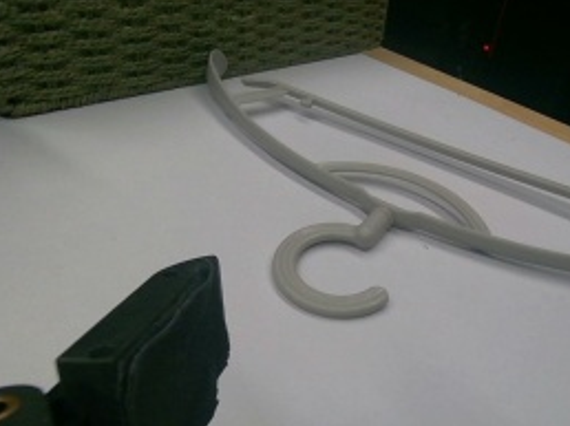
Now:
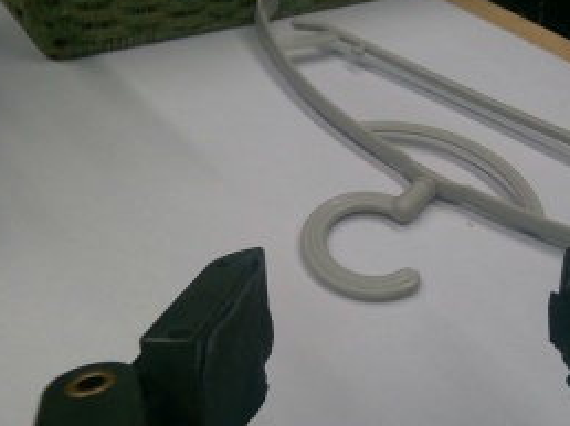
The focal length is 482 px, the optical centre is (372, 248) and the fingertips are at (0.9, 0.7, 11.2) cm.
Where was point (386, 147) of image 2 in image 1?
[343, 184]
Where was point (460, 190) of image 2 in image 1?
[414, 218]
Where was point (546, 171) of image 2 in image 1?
[487, 199]
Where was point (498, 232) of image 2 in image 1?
[451, 253]
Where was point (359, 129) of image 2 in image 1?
[316, 169]
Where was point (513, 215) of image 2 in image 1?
[465, 235]
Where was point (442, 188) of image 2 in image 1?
[398, 216]
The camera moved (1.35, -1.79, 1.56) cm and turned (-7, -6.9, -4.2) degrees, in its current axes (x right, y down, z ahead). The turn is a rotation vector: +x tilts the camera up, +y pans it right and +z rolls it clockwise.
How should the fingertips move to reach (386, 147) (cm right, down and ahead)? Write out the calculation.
Same point in image 1: (343, 184)
Lens distortion: small
Corrected for the turn = (343, 184) rotated by (7, 6.9, 4.2) degrees = (408, 123)
Disparity in y = 123 - 147 = -24 px
Pixels from centre = 123 - 248 = -125 px
Depth = (focal length * move down - pixels from centre * move ahead) / disparity = (482 * (-1.79) - (-125) * 1.56) / (-24) = (-862.78 - (-195)) / (-24) = -667.78 / (-24) = 27.8 cm
Right of the camera = (x - centre x) * depth / focal length = (386 - 372) * 27.8 / 482 = 0.8 cm
Down from the camera = (y - centre y) * depth / focal length = (147 - 248) * 27.8 / 482 = -5.8 cm
Offset = (right, down, depth) - fingertips = (0.8, -5.8, 27.8) - (0.9, 0.7, 11.2) = (-0.1, -6.5, 16.6) cm
Between the fingers? no
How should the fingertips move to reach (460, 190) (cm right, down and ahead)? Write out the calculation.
Same point in image 1: (414, 218)
Lens distortion: small
Corrected for the turn = (414, 218) rotated by (7, 6.9, 4.2) degrees = (479, 162)
Disparity in y = 162 - 190 = -28 px
Pixels from centre = 162 - 248 = -86 px
Depth = (focal length * move down - pixels from centre * move ahead) / disparity = (482 * (-1.79) - (-86) * 1.56) / (-28) = (-862.78 - (-134.16)) / (-28) = -728.62 / (-28) = 26.0 cm
Right of the camera = (x - centre x) * depth / focal length = (460 - 372) * 26.0 / 482 = 4.7 cm
Down from the camera = (y - centre y) * depth / focal length = (190 - 248) * 26.0 / 482 = -3.1 cm
Offset = (right, down, depth) - fingertips = (4.7, -3.1, 26.0) - (0.9, 0.7, 11.2) = (3.8, -3.8, 14.8) cm
Between the fingers? no
